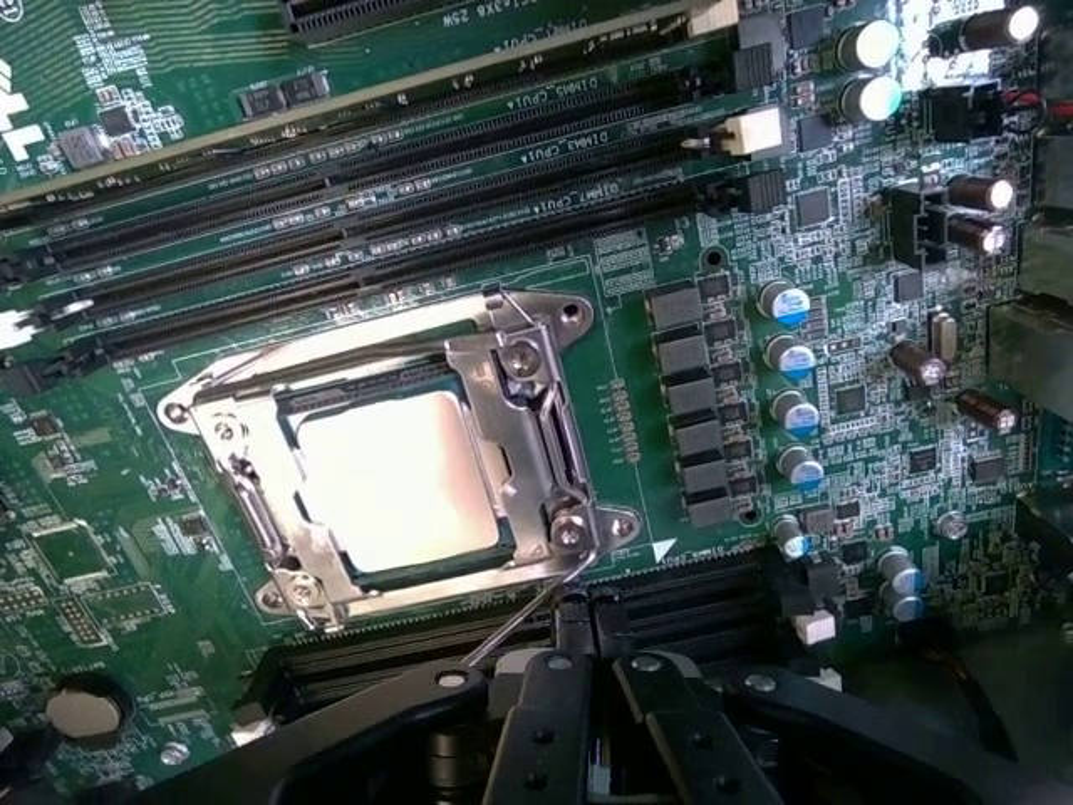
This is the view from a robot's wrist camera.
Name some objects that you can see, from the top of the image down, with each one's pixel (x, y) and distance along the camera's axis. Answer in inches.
1. cylindrical capacitor: [869, 46], 4.6 in
2. cylindrical capacitor: [864, 99], 4.7 in
3. black memory slot: [331, 181], 5.1 in
4. green motherboard: [186, 188], 5.2 in
5. cylindrical capacitor: [990, 195], 4.9 in
6. black memory slot: [594, 220], 5.2 in
7. cylindrical capacitor: [986, 237], 5.0 in
8. black memory slot: [111, 297], 5.5 in
9. cylindrical capacitor: [780, 301], 5.3 in
10. cylindrical capacitor: [785, 354], 5.5 in
11. cylindrical capacitor: [922, 368], 5.5 in
12. cylindrical capacitor: [790, 408], 5.8 in
13. cylindrical capacitor: [995, 415], 5.6 in
14. metal CPU socket: [430, 453], 5.9 in
15. cylindrical capacitor: [797, 463], 6.0 in
16. cylindrical capacitor: [787, 534], 6.4 in
17. cylindrical capacitor: [896, 566], 6.6 in
18. cylindrical capacitor: [907, 607], 6.6 in

